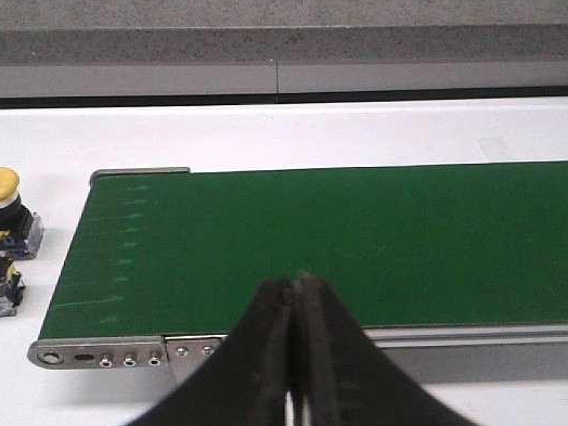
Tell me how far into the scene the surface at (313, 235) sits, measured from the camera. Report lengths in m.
Looks like 0.382 m.
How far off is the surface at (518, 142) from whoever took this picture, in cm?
Somewhere near 56.3 cm.
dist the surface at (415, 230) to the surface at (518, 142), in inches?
About 10.0 in apart.
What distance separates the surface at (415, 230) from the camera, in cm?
Close to 38.4 cm.
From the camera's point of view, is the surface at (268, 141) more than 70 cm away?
No
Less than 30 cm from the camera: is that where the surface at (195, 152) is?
No
